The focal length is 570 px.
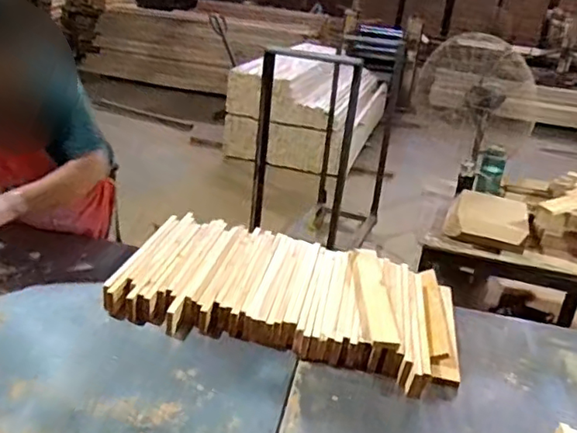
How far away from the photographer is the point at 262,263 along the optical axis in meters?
1.65

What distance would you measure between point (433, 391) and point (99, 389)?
74.2 cm

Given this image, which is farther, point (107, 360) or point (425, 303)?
point (425, 303)

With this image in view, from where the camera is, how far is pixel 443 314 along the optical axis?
158.6 cm

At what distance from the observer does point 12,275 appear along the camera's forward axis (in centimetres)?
154.9

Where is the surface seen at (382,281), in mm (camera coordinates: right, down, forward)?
(270, 186, 1633)

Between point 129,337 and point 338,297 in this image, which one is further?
point 338,297

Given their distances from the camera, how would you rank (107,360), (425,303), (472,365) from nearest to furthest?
(107,360), (472,365), (425,303)

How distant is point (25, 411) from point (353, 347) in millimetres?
718

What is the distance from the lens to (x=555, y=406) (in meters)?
1.33

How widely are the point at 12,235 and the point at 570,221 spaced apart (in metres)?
1.83

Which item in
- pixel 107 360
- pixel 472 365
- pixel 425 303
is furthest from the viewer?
pixel 425 303

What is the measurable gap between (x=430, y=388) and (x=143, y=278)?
77.0 cm

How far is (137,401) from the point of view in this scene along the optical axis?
1175 mm

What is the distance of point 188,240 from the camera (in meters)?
1.73

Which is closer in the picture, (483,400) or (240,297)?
(483,400)

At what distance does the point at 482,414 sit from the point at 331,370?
0.35 meters

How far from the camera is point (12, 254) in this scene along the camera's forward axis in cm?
160.8

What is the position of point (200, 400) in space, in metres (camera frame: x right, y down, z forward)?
(-0.185, 0.387, 1.194)

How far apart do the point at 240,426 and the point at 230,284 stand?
0.46 metres

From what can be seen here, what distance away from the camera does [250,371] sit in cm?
129.8

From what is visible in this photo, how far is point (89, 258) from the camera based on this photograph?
177.7 cm

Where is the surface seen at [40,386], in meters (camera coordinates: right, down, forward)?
(-0.512, 0.352, 1.176)
